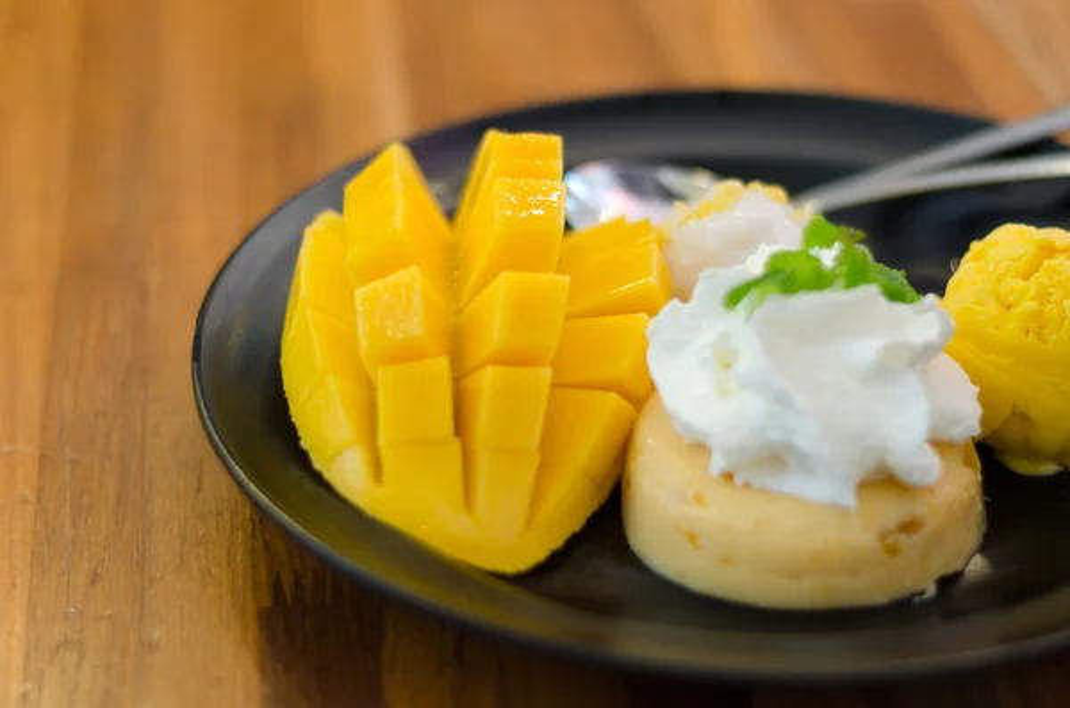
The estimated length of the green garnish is 3.4 cm.
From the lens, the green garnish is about 31.9 cm away.
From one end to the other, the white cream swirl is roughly 6.3 cm.
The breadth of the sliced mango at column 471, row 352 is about 7.2 cm.
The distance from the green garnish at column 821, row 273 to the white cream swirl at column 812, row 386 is 2.2 cm.
